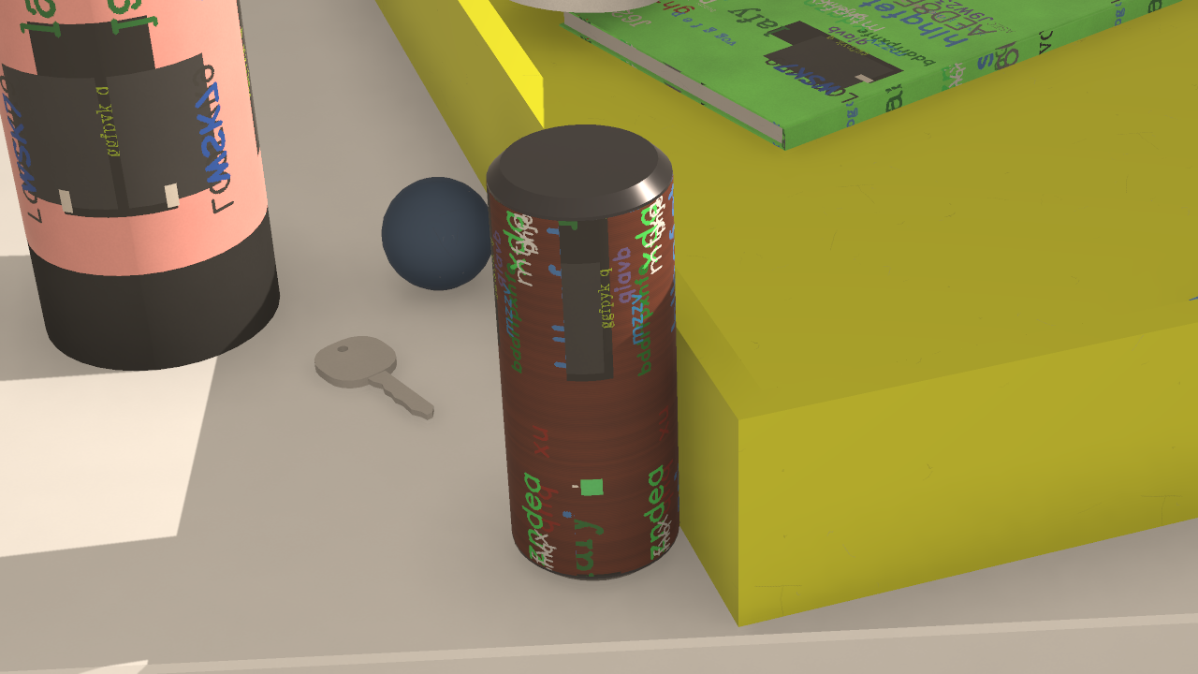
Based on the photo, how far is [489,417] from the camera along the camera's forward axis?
0.71 m

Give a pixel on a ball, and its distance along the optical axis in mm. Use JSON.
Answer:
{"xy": [437, 233], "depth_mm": 761}

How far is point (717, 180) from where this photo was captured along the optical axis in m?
0.85

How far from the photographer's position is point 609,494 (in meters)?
0.62

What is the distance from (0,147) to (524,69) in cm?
26.7

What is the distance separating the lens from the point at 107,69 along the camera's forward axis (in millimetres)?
685

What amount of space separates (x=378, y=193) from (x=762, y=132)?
0.17m

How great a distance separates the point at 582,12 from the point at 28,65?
323 mm

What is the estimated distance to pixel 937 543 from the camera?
2.049ft

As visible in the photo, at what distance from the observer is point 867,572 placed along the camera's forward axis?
0.62m

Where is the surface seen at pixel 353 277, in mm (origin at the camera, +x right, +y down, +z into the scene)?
(-95, -23, 799)

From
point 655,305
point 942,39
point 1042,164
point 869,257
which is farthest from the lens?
point 942,39

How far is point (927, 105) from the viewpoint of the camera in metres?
0.90

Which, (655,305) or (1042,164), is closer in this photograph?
(655,305)

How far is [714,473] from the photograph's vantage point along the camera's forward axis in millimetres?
610

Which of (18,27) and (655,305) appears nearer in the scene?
(655,305)

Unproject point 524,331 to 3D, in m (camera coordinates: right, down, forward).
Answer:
(-0.021, -0.001, 0.592)

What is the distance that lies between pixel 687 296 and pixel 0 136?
41.2 cm
